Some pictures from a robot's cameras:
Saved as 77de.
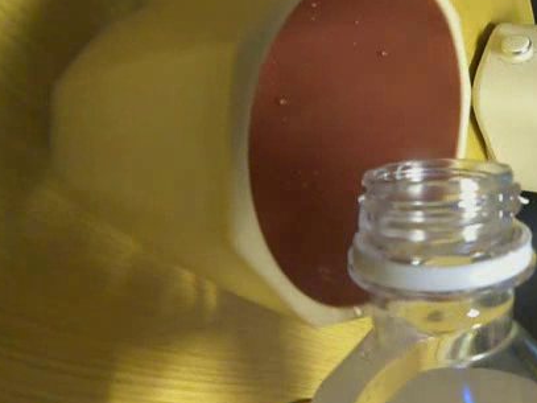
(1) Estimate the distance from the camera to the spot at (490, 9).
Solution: 395 mm
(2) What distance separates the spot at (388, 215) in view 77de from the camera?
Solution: 78 mm
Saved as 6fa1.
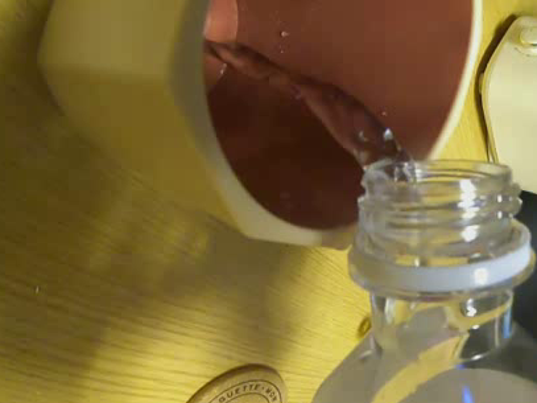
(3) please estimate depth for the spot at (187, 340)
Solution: 222 mm
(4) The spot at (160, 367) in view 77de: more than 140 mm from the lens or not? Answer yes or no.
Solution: yes
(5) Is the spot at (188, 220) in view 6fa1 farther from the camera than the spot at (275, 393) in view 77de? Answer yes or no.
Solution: no
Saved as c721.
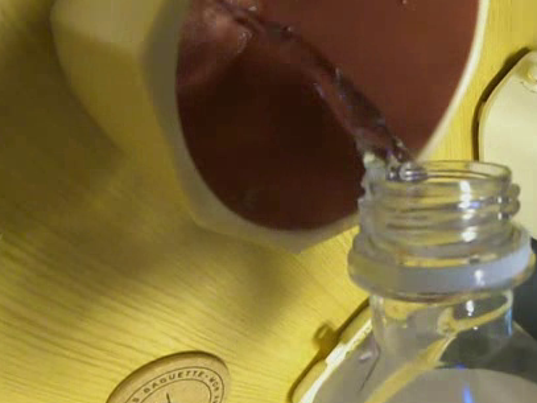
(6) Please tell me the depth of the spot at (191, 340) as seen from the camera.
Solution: 261 mm
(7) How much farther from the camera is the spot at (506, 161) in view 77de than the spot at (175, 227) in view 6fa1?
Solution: 207 mm
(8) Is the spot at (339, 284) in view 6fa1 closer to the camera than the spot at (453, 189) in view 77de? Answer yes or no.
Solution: no
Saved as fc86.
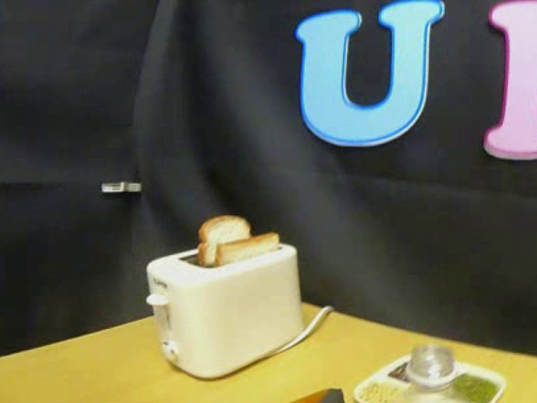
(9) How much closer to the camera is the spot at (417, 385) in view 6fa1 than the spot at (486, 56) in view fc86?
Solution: 532 mm
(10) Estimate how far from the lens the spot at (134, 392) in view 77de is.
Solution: 175 mm
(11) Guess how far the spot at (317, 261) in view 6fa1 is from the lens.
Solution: 287 mm
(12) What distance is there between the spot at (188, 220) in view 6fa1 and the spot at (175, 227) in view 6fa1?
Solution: 8 mm
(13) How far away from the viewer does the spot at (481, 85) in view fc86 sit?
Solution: 617 mm
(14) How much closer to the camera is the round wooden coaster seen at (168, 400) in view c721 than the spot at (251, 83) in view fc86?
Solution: 721 mm
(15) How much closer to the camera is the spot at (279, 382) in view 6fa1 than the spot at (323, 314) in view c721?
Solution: 71 mm
